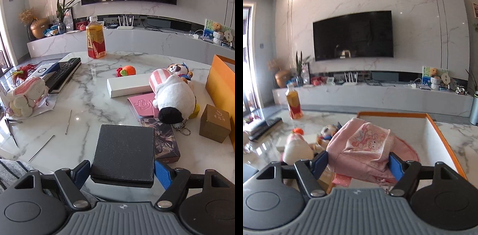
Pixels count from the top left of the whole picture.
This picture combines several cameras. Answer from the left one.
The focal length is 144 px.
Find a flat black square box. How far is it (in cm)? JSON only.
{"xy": [124, 149], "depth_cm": 14.6}
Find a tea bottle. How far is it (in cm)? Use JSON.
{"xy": [96, 41], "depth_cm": 46.3}
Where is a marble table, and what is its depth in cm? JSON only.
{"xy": [88, 99], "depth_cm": 34.4}
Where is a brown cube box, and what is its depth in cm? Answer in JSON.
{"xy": [214, 123], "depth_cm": 22.8}
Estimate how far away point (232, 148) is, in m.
0.239
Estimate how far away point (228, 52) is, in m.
1.210
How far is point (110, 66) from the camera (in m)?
0.465
